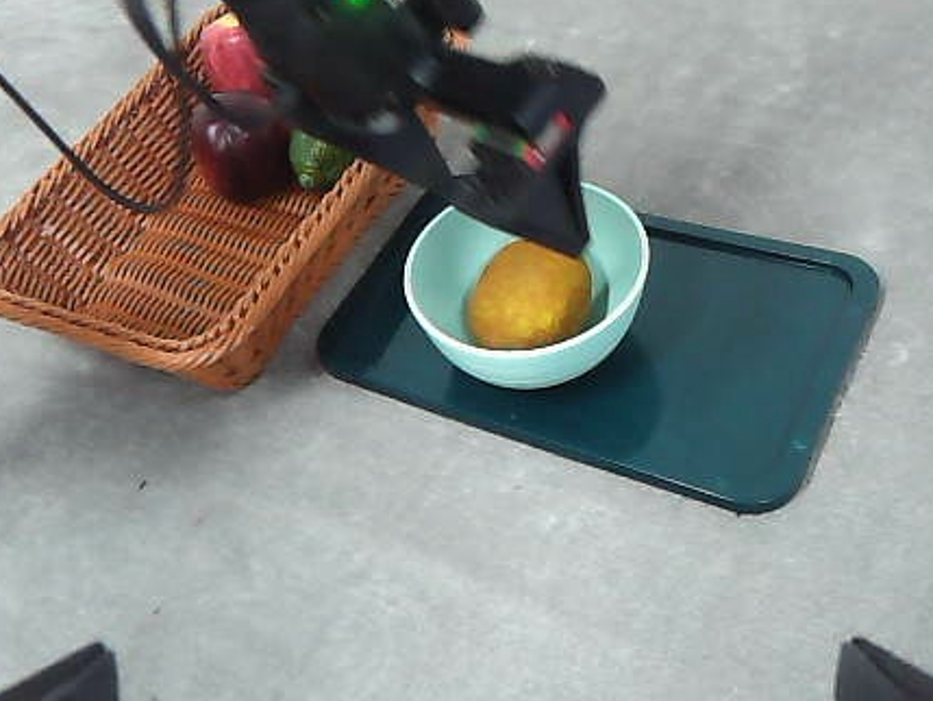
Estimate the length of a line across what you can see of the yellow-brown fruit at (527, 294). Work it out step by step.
Physical size ≈ 6.2 cm
Opposite edges: (468, 294), (594, 294)
Size in the image = 594 - 468 = 126 px
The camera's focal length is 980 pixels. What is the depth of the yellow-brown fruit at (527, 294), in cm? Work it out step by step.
Distance = focal length * physical size / size in the image = 980 * 6.2 / 126 = 48.2 cm
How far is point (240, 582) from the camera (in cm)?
46.1
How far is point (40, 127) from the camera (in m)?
0.688
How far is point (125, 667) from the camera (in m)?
0.446
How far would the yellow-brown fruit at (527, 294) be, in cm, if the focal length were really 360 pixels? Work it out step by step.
Distance = focal length * physical size / size in the image = 360 * 6.2 / 126 = 17.7 cm
